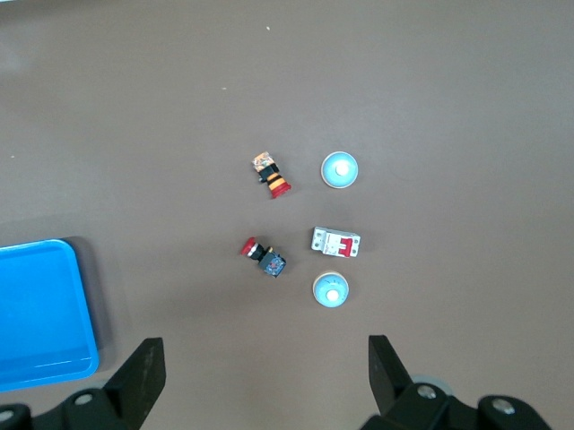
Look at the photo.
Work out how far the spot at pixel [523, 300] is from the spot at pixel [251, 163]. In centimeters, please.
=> 56.0 cm
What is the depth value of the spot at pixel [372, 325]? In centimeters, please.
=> 64.7 cm
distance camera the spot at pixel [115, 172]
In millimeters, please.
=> 629 mm
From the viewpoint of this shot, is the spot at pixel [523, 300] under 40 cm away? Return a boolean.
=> False
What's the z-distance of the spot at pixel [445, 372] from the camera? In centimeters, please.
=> 65.4 cm
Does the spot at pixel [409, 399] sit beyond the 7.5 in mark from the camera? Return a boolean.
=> False
